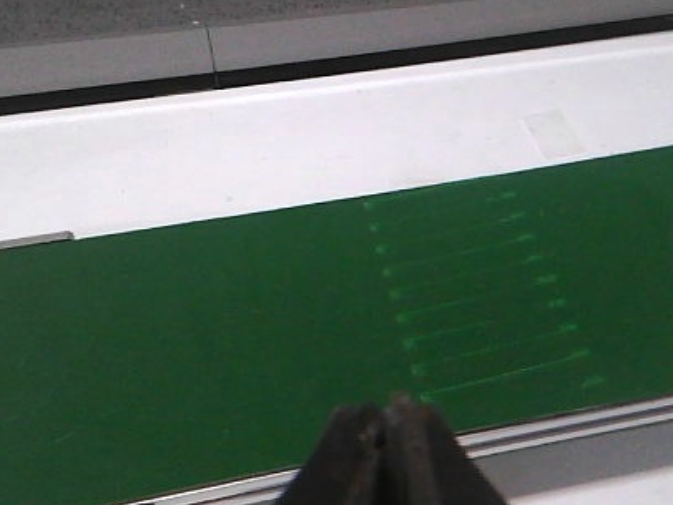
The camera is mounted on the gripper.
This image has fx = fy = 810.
> Need depth of the spot at (632,319) from the camera. (Unit: cm)
The spot at (632,319) lies at roughly 36.9 centimetres from the camera.
> Tell me the distance from the viewpoint to the spot at (564,354). (Unit: cm)
The z-distance from the camera to the spot at (564,354) is 35.9 centimetres.
> Which lies at a shorter distance from the camera: the spot at (570,409) or the spot at (584,254)?
Of the two, the spot at (570,409) and the spot at (584,254), the one nearest the camera is the spot at (570,409).
> Is the spot at (216,389) nearer the camera than the spot at (555,221), or is it the reverse?
Measured from the camera, the closer of the spot at (216,389) and the spot at (555,221) is the spot at (216,389).
> Depth to the spot at (595,150), please. (Unit: cm)
Along the camera's viewing axis, the spot at (595,150) is 54.9 centimetres out.
> Distance between the spot at (595,150) and the spot at (632,319) please
(Unit: cm)
A straight line from the spot at (595,150) to the spot at (632,319) would be 21.0 centimetres long.
> What's the as-the-crow-flies distance from the spot at (584,254) to the spot at (564,354), in cm?
The distance from the spot at (584,254) to the spot at (564,354) is 6.2 centimetres.
